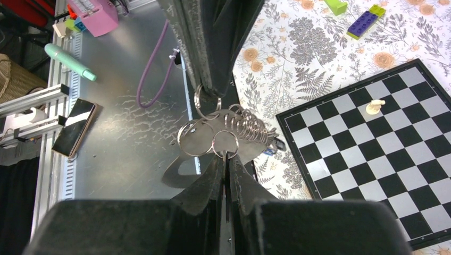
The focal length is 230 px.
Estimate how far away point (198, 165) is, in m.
0.530
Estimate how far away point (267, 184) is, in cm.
48.4
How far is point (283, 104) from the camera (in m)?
0.529
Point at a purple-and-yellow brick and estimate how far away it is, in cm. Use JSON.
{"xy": [365, 21], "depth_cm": 52.6}
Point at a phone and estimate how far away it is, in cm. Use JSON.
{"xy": [66, 144], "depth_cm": 62.6}
